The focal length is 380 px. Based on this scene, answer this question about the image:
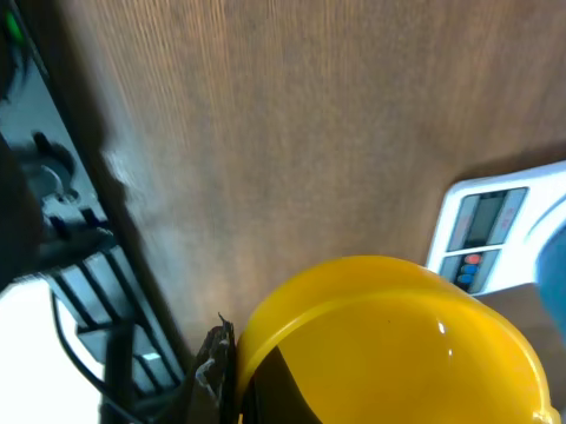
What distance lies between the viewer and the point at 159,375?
0.374m

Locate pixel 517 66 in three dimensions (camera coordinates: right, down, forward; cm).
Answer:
(15.8, -9.9, 27.4)

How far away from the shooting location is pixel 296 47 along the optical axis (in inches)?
8.79

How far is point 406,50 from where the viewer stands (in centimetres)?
24.4

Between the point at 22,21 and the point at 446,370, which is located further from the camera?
the point at 22,21

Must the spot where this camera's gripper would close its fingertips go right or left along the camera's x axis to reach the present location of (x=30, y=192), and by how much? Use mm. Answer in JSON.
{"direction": "left", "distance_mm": 54}

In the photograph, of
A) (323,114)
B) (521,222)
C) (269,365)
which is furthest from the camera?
(521,222)

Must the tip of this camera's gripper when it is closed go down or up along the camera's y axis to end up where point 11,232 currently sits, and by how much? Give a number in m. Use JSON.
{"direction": "up", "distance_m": 0.029}

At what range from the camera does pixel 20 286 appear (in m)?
0.275

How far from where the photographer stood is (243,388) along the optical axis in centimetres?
7.0

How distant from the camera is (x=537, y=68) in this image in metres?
0.280

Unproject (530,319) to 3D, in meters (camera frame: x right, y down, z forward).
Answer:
(0.335, 0.148, 0.550)

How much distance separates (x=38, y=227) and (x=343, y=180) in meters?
0.232

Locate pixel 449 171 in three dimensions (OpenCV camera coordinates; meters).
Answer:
(0.134, -0.033, 0.322)

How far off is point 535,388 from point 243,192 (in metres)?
0.211

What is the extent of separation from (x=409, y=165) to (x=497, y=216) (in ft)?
0.333

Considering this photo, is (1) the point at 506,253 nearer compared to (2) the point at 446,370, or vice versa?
(2) the point at 446,370

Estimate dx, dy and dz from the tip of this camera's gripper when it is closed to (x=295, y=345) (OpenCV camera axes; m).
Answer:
(0.013, 0.001, 0.006)

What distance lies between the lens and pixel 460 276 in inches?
15.56

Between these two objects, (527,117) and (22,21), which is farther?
(527,117)

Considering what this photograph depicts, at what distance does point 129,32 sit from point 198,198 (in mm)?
117

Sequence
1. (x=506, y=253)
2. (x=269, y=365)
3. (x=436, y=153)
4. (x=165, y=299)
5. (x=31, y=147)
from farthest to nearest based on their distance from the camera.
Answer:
(x=506, y=253), (x=165, y=299), (x=436, y=153), (x=31, y=147), (x=269, y=365)

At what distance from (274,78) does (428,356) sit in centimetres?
17.8

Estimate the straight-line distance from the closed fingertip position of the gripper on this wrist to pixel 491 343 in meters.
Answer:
0.061

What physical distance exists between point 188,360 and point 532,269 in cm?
35.5

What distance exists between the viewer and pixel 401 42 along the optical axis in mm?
240

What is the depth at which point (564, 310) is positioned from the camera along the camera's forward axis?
0.330 meters
